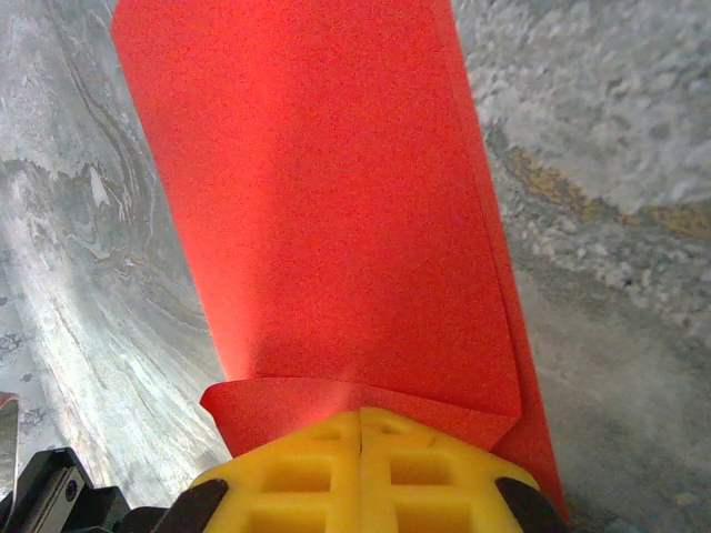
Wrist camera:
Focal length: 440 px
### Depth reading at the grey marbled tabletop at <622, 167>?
About 4.9 cm.

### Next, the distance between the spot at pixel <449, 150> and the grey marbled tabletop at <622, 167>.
About 2.3 cm.

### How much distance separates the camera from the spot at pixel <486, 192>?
About 6.1 cm.

